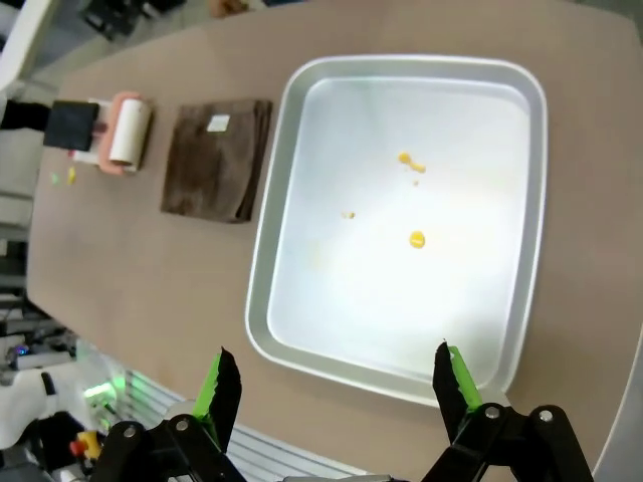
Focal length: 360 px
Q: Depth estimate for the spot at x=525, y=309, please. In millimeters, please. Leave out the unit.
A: 303
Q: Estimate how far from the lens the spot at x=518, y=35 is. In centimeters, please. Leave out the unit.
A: 32.9
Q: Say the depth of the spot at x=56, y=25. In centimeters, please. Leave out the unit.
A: 210.3
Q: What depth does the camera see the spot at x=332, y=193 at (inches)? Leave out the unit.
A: 16.1
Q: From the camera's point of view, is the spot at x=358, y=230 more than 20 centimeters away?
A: Yes.
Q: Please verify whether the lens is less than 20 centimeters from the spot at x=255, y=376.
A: No.
